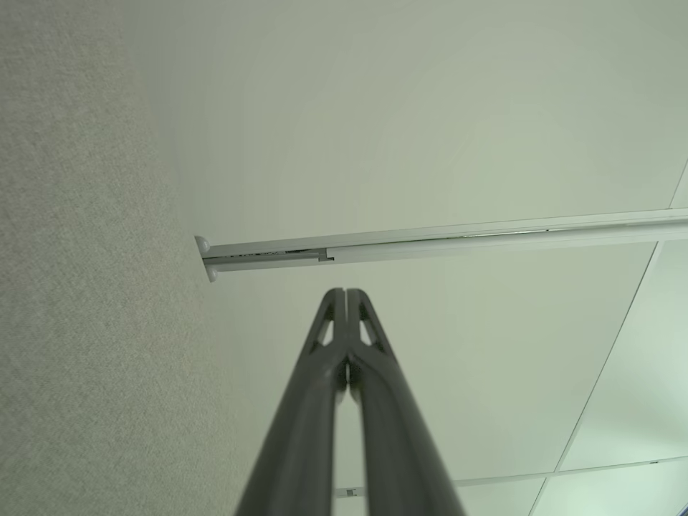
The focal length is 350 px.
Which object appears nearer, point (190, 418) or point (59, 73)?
point (59, 73)

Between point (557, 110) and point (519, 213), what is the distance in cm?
21.2

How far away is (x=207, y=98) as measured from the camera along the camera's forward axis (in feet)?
2.050

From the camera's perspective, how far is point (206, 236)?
0.745 meters

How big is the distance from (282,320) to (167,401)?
583 millimetres

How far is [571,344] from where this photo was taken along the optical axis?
951 millimetres

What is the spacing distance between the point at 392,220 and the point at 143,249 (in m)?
0.547

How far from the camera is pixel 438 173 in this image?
2.327 ft

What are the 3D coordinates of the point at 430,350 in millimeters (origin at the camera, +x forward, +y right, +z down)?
(933, 237, 253)

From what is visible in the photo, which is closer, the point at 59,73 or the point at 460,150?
the point at 59,73

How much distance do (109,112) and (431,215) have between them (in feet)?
1.998

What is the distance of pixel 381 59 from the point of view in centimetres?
61.0

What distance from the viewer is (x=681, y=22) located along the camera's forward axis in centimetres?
54.9

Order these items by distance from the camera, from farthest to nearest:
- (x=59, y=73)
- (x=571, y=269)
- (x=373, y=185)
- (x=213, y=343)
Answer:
(x=571, y=269) > (x=373, y=185) > (x=213, y=343) > (x=59, y=73)

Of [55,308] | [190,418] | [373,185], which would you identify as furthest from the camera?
[373,185]

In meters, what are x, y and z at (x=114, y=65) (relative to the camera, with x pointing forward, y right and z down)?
(0.278, -0.179, -0.151)

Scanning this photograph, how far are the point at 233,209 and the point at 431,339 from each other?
587 millimetres

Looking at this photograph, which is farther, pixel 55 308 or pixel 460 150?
pixel 460 150

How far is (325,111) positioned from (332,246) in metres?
0.272

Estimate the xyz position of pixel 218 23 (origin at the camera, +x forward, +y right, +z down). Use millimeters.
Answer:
(575, -200, -378)

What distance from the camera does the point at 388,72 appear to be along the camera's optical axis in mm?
620

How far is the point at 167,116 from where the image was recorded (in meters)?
0.633

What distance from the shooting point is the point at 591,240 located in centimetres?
74.5
